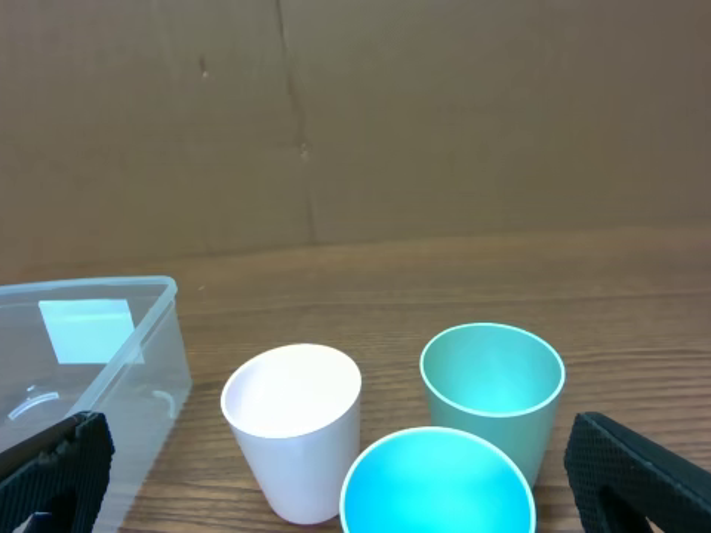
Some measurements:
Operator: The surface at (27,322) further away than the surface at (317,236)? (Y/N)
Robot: N
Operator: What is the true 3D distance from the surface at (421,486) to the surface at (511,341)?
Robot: roughly 106 mm
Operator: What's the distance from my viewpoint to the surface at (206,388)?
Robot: roughly 396 mm
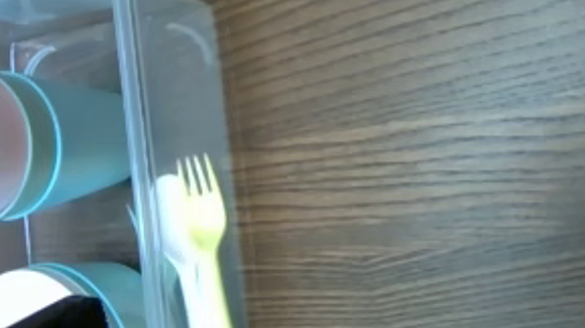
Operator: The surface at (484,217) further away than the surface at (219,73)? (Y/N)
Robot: N
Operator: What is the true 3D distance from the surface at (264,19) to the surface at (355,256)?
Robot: roughly 149 mm
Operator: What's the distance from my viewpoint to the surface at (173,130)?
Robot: roughly 355 mm
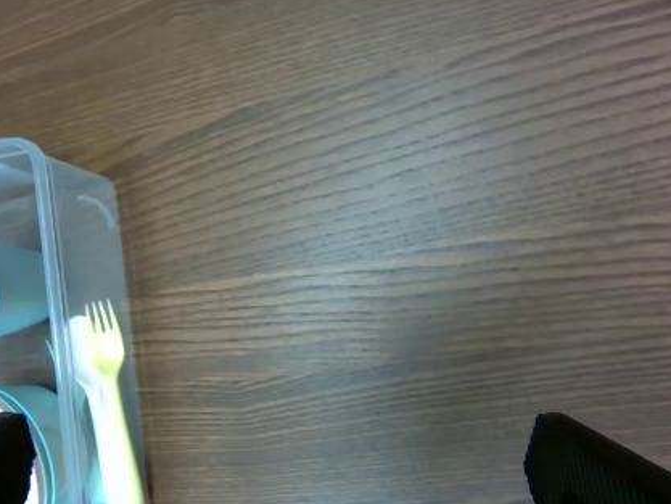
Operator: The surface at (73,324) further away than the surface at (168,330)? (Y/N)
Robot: N
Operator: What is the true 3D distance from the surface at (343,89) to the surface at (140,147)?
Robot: roughly 157 mm
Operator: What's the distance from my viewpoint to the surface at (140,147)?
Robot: roughly 382 mm
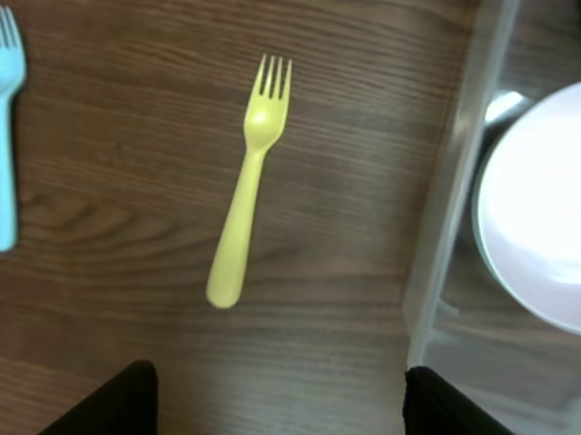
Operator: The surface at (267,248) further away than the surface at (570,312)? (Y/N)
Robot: Y
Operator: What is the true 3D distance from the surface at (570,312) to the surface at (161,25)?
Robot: roughly 291 mm
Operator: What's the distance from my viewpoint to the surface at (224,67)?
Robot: roughly 285 mm
